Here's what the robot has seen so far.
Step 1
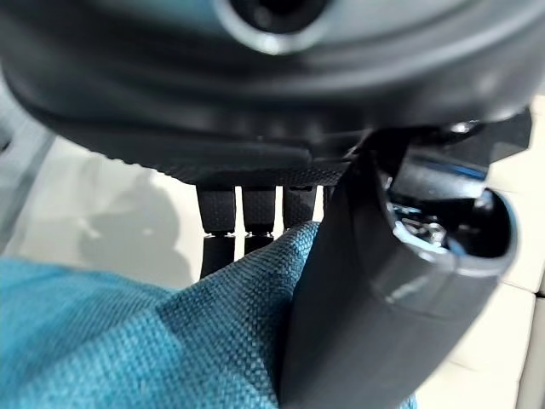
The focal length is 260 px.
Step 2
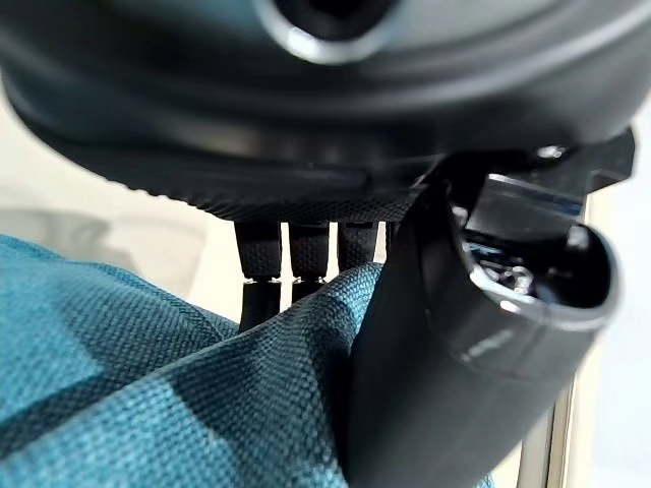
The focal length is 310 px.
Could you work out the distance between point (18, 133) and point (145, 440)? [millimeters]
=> 266 mm
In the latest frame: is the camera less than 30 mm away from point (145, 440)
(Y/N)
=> N
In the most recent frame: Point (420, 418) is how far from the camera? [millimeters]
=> 66 mm
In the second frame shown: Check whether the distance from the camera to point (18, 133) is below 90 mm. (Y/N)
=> N
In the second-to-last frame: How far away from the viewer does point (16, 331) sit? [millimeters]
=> 80 mm
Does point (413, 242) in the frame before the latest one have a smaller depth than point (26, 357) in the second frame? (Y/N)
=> Y
